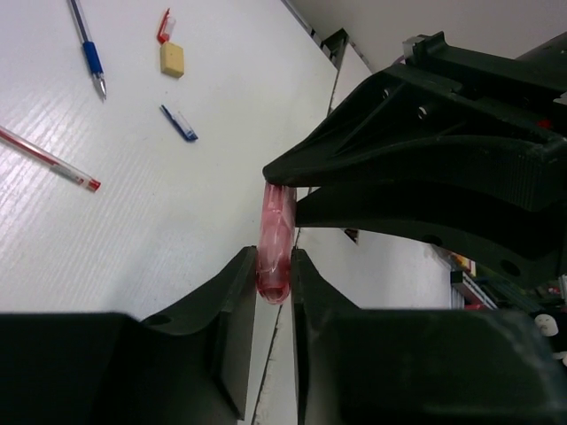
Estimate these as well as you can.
### If I drew a straight line from the pink marker at <276, 226> to the point at <283, 290>, how long would it be? Reply in plain English.
The 3D distance between the pink marker at <276, 226> and the point at <283, 290> comes to 0.031 metres.

### I want to know how far the pink marker at <276, 226> is from the camera. Reply in plain English.
The photo places the pink marker at <276, 226> at a depth of 0.153 metres.

### Estimate depth: the point at <511, 55>. Reply in plain English.
The photo places the point at <511, 55> at a depth of 0.672 metres.

